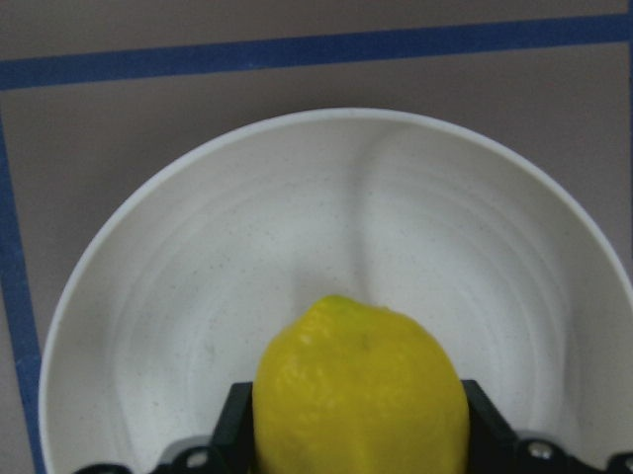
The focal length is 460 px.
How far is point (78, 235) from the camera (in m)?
0.17
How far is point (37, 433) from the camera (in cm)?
17.4
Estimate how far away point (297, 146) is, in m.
0.15
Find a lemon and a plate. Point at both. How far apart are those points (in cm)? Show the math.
Lemon: at (359, 392), depth ≈ 12.5 cm
Plate: at (401, 211), depth ≈ 16.2 cm
Gap in the image plane ≈ 5.4 cm
Depth gap = 16.2 − 12.5 = 3.7 cm
Straight-line distance = √(gap in the image plane² + depth gap²) = √(5.4² + 3.7²) = 6.5 cm
